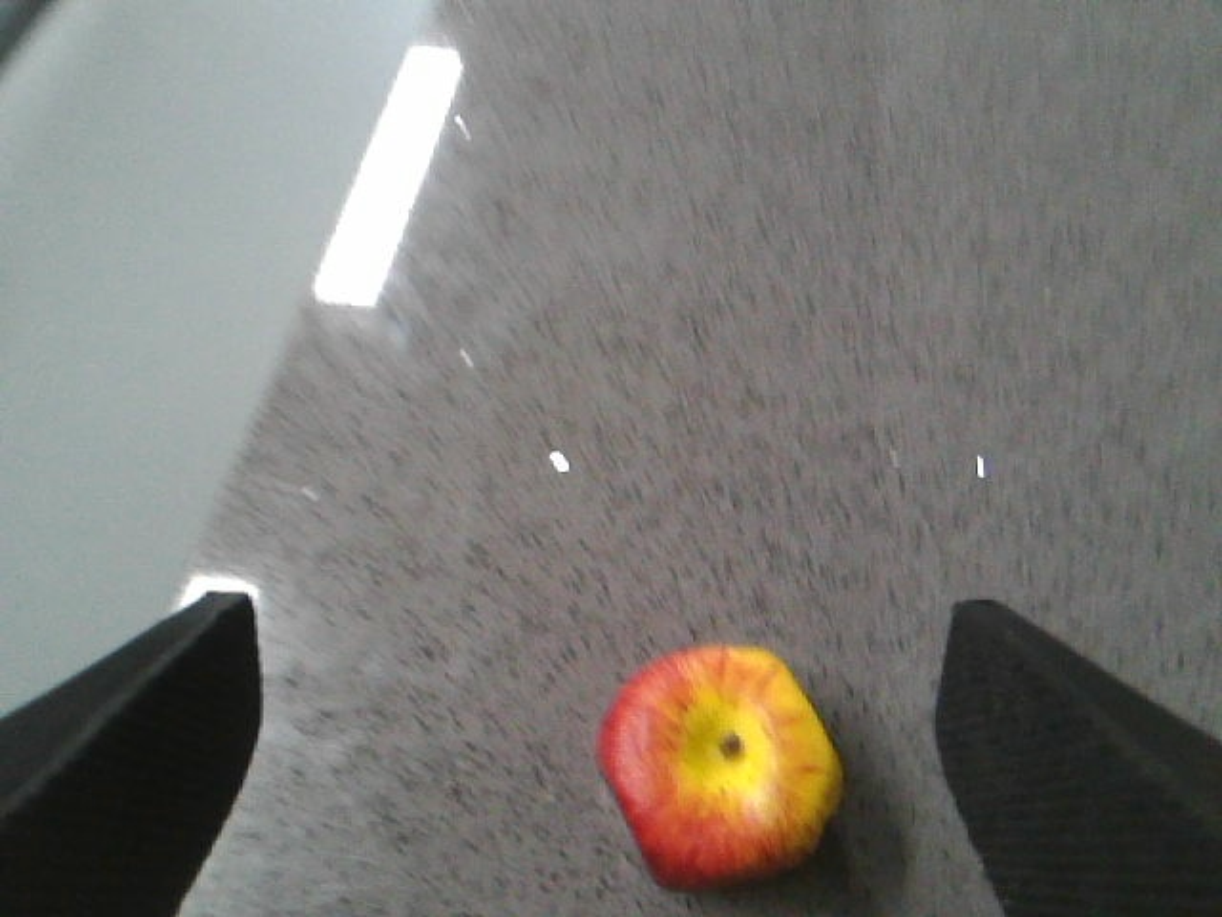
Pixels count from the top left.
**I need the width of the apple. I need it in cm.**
6.1

